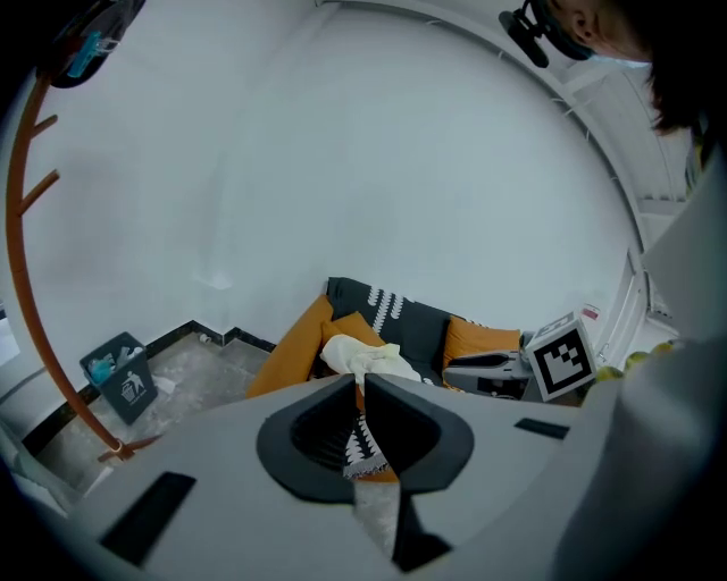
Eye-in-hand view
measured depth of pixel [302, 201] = 30.2 inches.
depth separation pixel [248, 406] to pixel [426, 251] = 30.1 inches.
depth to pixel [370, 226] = 31.5 inches.
